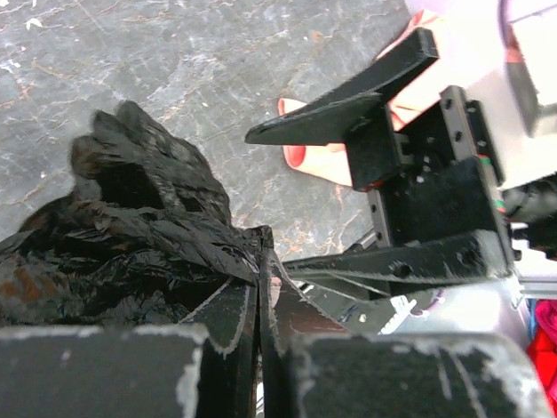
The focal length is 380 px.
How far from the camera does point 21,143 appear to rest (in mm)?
288

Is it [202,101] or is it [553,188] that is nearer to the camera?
[553,188]

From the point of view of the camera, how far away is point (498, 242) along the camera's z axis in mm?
178

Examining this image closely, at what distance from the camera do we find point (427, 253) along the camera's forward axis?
192 mm

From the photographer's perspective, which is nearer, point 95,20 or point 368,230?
point 95,20

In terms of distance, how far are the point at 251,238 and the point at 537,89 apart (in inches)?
4.97

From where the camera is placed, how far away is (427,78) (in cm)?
53.4

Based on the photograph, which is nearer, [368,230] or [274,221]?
[274,221]

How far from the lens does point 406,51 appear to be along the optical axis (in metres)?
0.21

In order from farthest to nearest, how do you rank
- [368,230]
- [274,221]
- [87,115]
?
[368,230] → [274,221] → [87,115]

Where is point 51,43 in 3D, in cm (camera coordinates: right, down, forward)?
(-18.9, -13.8, 31.1)

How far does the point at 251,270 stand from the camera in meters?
0.12

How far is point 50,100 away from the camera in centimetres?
30.4

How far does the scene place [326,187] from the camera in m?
0.48

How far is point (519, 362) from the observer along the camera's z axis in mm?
33

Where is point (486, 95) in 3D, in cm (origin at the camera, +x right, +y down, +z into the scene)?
(10.5, -5.7, 19.7)

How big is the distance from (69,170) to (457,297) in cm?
58.5

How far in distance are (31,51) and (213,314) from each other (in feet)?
1.06

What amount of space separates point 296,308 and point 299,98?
419 millimetres

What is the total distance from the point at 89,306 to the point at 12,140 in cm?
22.4

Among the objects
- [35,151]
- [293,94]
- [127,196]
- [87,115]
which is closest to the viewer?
[127,196]

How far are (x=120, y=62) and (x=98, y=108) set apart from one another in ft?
0.17

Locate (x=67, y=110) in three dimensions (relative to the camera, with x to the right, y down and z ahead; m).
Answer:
(-0.175, -0.082, 0.311)
